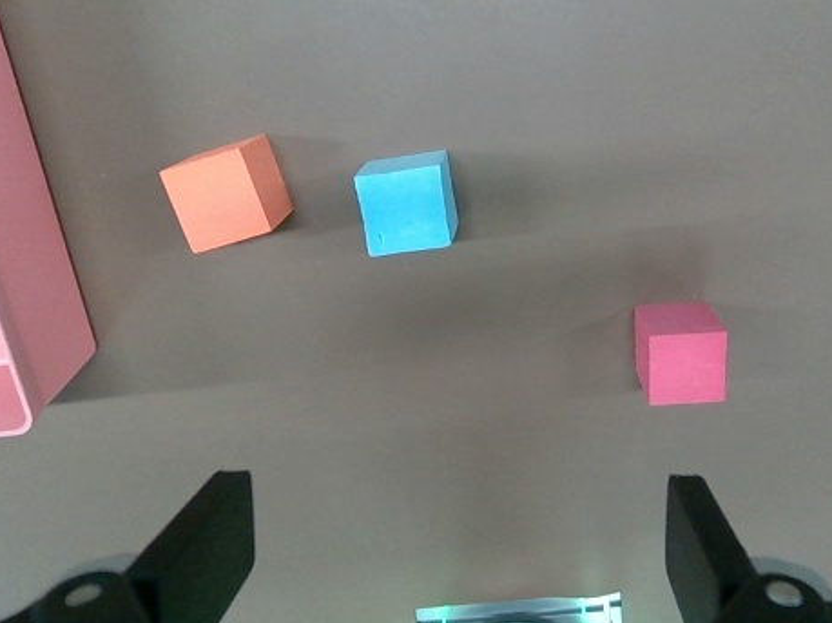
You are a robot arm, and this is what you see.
A tight bounding box around the orange cube near (225, 191) must grow to also include the blue block near (403, 191). Which side edge has to be pushed outward, the left or right one? Answer: right
Measuring the gap starting at the blue block near (403, 191) and ending at the gripper, which direction would the ruler point, from the camera's view, right or left? Answer: right
A person stands in front of the camera, facing it. Which of their hands, left or right, is nearer to the orange cube near (225, 191)? Answer: right
